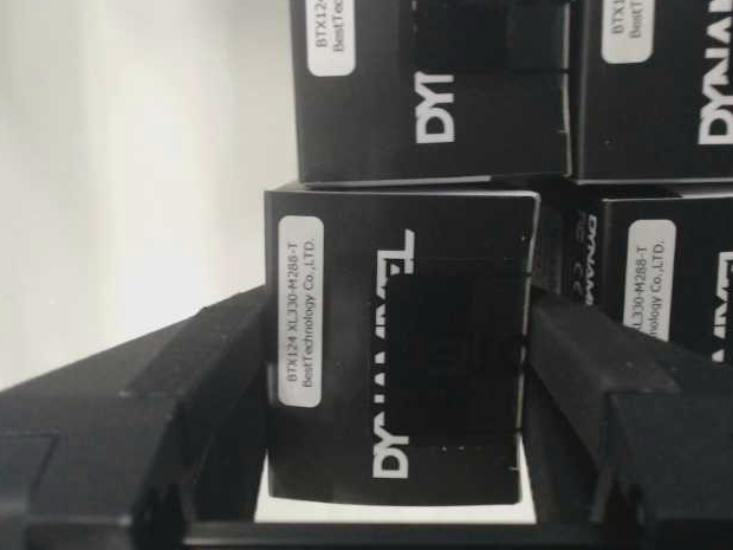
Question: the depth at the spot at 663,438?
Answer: About 8.1 centimeters.

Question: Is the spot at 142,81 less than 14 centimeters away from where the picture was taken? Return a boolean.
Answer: False

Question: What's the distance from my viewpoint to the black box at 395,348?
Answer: About 13.9 centimeters.

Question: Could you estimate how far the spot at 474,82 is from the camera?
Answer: About 13.1 centimeters.

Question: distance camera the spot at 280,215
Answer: About 13.7 centimeters.

